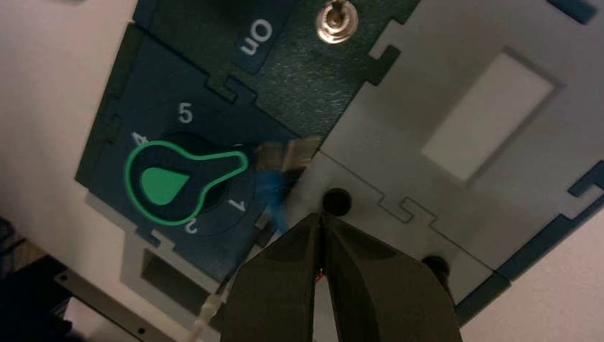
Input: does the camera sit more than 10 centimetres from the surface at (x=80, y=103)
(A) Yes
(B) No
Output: A
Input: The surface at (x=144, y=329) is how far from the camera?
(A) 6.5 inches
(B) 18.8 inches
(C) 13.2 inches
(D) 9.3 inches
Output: C
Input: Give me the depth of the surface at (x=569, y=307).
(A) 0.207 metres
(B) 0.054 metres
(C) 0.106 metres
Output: A
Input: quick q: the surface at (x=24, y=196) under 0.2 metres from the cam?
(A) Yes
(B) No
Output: B
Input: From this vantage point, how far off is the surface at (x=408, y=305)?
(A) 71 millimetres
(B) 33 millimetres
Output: A
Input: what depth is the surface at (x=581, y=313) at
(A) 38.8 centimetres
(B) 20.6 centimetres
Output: B
